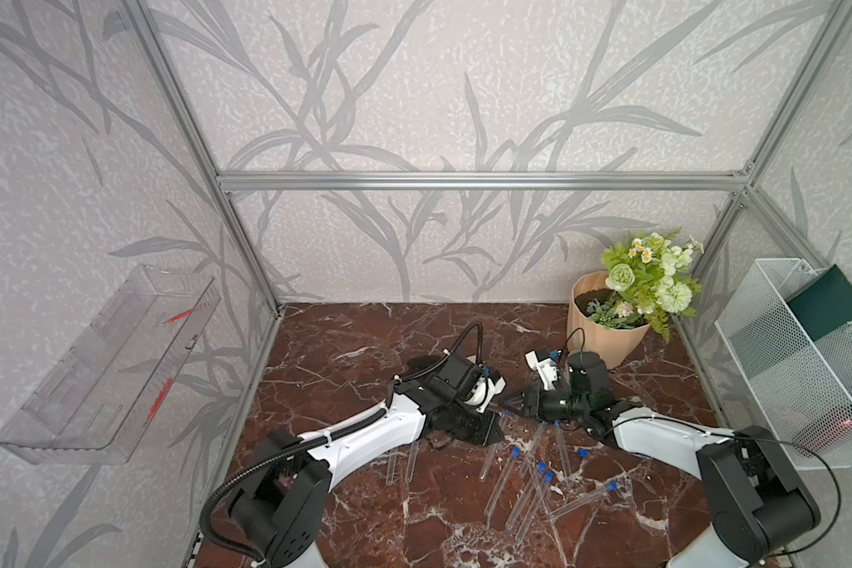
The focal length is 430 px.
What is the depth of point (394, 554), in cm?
81.3
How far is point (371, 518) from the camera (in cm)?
85.7
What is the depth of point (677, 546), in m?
0.830
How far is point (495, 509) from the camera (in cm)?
86.4
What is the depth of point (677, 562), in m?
0.631
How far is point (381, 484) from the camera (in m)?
0.896
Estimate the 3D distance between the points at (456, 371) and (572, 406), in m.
0.236
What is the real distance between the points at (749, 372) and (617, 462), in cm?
31.3
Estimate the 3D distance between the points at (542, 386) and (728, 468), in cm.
36.7
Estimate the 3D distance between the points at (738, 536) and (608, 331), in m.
0.533
